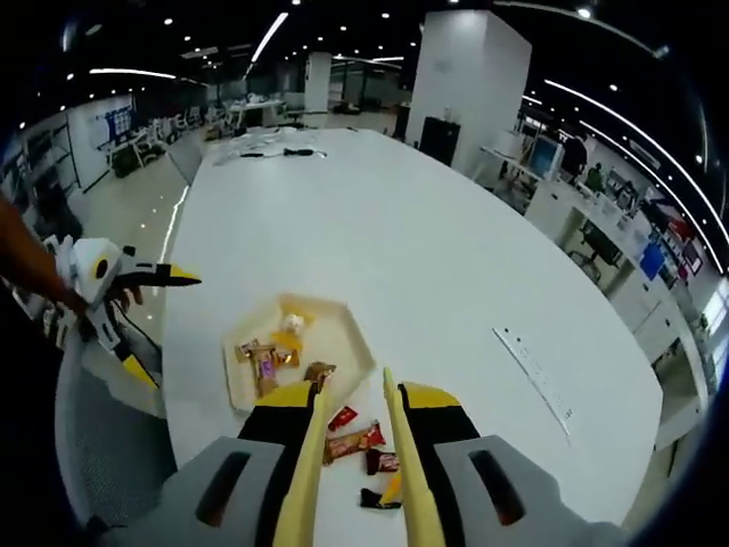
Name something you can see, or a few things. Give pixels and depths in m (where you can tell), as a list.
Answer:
- white oval tabletop (410,262): 0.515 m
- cable (285,150)

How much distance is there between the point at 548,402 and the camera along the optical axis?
0.957 feet

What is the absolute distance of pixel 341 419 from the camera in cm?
26.5

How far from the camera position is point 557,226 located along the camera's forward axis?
5.071 feet

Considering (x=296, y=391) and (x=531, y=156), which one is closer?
(x=296, y=391)

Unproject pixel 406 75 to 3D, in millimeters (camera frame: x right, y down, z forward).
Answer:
(646, -2847, 2440)

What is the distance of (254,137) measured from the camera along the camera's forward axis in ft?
3.831

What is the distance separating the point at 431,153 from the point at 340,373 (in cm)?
269.6

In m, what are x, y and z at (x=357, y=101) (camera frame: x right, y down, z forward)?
(-0.074, -4.421, 4.850)

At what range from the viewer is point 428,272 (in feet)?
1.634

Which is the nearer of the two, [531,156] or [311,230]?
[311,230]

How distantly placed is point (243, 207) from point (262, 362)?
49.3cm

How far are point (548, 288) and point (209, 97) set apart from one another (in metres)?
7.004

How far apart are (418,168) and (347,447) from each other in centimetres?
108.1

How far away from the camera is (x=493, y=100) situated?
1.844 meters

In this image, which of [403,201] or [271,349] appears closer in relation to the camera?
[271,349]

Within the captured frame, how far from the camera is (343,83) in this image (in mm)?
4494

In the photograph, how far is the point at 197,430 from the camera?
0.227 metres
